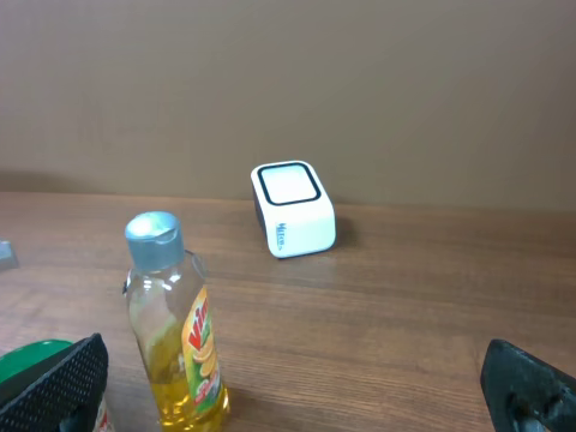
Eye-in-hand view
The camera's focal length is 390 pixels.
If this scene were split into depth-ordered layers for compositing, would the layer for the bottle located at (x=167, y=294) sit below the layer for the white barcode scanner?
no

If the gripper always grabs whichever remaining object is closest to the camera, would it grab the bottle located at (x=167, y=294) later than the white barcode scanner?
no

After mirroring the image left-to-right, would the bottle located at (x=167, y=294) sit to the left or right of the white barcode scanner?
right

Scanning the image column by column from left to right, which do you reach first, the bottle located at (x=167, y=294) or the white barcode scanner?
the bottle

